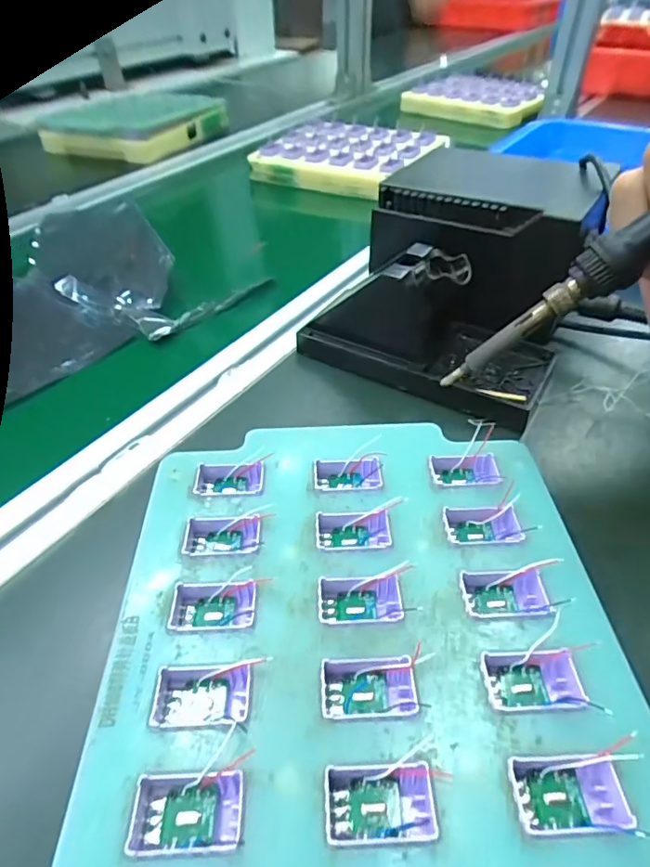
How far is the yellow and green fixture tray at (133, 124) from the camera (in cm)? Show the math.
Edge pixels: (37, 132), (228, 125)
Physical size ≈ 26.9 cm
Size in the image = √((228 − 37)² + (132 − 125)²) = 191 px
Focal length ≈ 520 px
Depth = focal length × physical size / size in the image = 520 × 26.9 / 191 = 73.2 cm
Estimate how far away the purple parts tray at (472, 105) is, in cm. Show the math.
Edge pixels: (405, 91), (538, 113)
Physical size ≈ 21.7 cm
Size in the image = √((538 − 405)² + (113 − 91)²) = 135 px
Depth = focal length × physical size / size in the image = 520 × 21.7 / 135 = 83.6 cm
